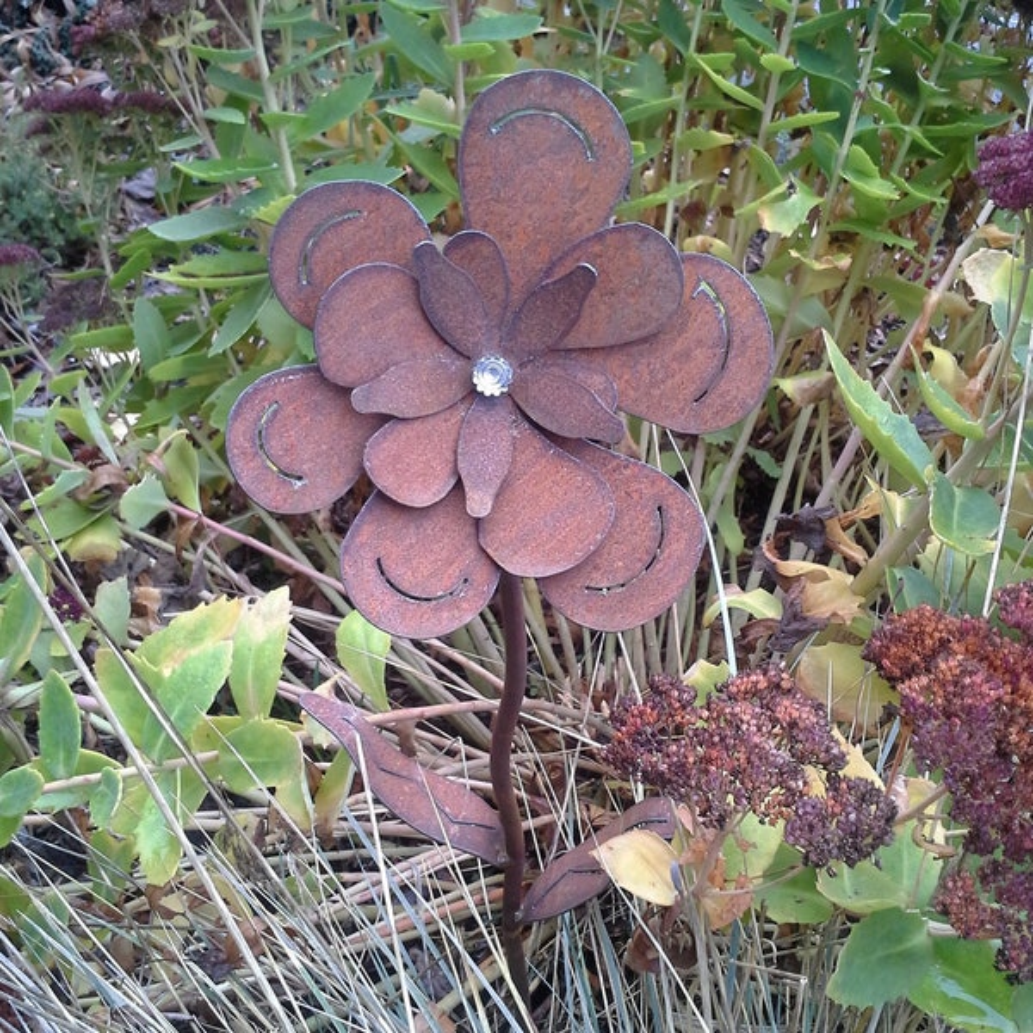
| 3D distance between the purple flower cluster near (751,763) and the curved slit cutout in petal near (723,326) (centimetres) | 19.2 |
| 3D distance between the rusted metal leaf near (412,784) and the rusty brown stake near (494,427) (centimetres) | 20.3 |
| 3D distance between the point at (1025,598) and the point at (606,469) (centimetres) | 20.8 |
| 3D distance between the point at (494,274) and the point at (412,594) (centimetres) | 14.5 |
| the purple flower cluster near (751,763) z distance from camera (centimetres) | 73.8 |
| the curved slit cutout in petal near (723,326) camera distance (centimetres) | 73.8 |
